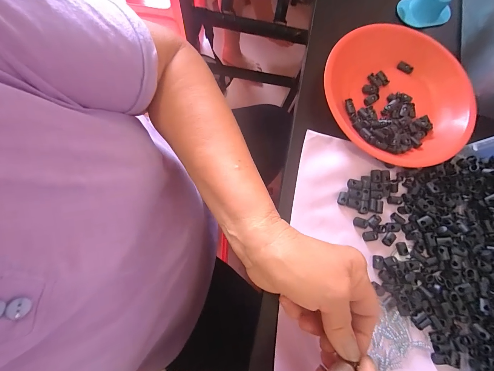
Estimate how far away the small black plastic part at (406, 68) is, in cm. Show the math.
Opposite edges: (397, 63), (412, 71)
Real span: about 2.4 cm
Span in pixels = sqrt((412 - 397)^2 + (71 - 63)^2) = 17 px
Focal length: about 240 px
Depth = focal length * real span / span in pixels = 240 * 2.4 / 17 = 33.9 cm
